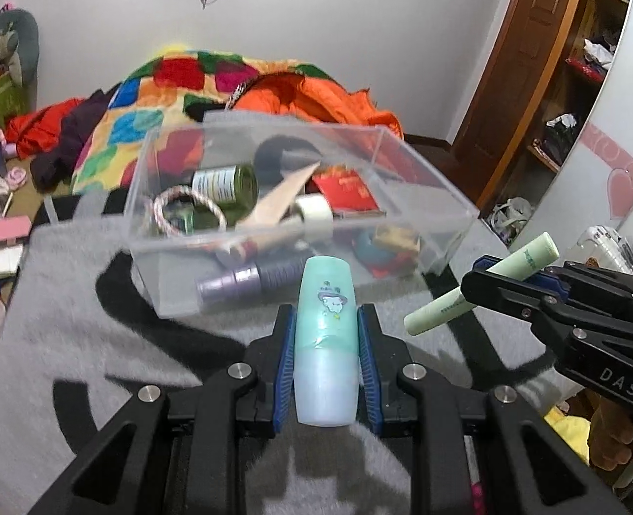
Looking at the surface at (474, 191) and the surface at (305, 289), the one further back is the surface at (474, 191).
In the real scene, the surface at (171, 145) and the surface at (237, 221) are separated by 4.0 inches, point to point.
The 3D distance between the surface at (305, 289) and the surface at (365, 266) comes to 4.2 inches.
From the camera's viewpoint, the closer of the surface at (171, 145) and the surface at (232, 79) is the surface at (171, 145).
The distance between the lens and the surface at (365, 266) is 8.7 inches.
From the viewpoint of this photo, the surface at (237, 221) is 9.6 inches away.
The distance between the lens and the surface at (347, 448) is 5.8 inches.
